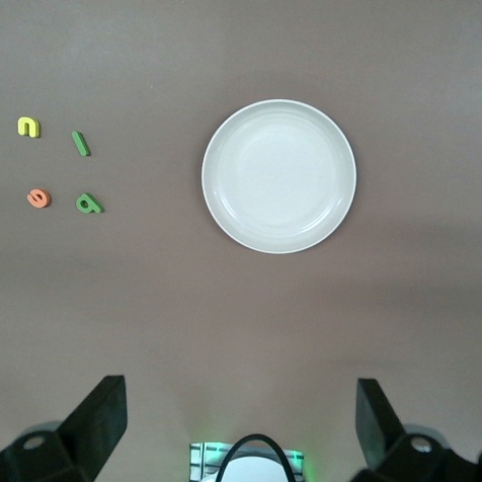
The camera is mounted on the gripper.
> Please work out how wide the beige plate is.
roughly 7.7 inches
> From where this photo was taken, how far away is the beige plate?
roughly 20.5 inches
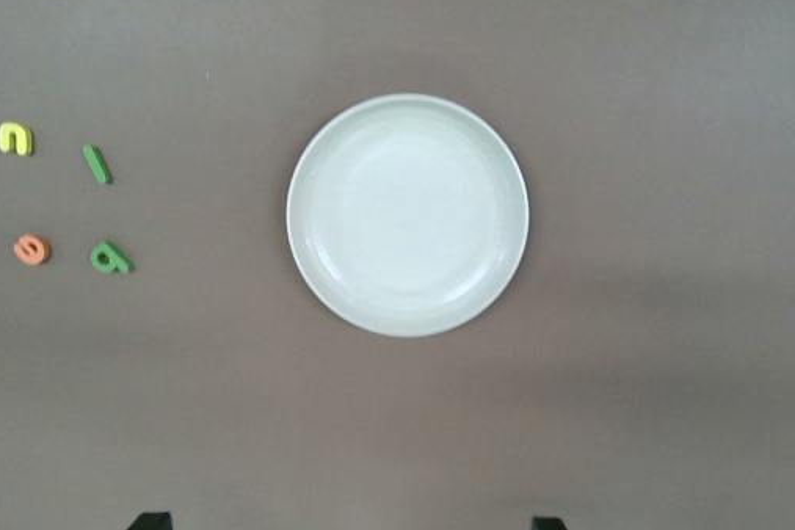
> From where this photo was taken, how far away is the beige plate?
roughly 20.2 inches
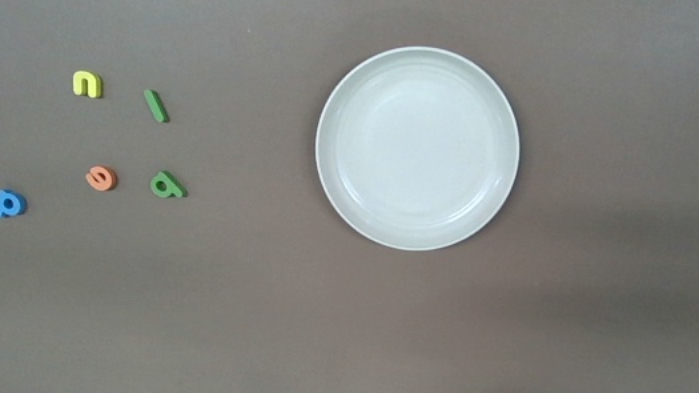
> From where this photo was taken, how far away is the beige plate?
roughly 20.4 inches
